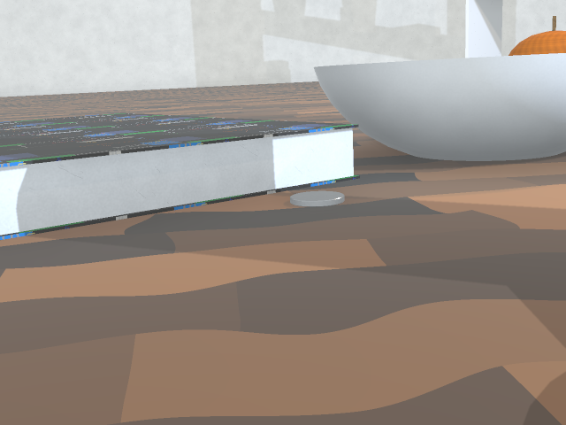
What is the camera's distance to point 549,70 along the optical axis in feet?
0.791

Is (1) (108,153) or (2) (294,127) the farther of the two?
(2) (294,127)

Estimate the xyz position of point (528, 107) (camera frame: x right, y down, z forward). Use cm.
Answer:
(9.4, -4.0, 25.1)

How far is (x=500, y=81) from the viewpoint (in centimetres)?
24.5

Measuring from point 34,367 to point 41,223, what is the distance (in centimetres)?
10.1

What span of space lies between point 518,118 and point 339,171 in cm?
7.3

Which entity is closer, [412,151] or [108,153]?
[108,153]

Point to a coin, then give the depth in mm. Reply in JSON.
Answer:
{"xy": [317, 198], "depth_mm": 214}

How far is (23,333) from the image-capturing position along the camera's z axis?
0.115 meters

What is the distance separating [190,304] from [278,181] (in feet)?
0.397

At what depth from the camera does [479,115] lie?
0.845ft

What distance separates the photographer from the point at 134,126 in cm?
31.2

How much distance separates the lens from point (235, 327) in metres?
0.113

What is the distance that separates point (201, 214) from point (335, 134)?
73mm

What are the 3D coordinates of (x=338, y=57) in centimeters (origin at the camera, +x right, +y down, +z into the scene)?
(27.7, -77.2, 328.0)

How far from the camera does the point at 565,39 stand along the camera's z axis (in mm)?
435

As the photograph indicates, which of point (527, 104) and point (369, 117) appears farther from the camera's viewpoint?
point (369, 117)

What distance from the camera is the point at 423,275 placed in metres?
0.136
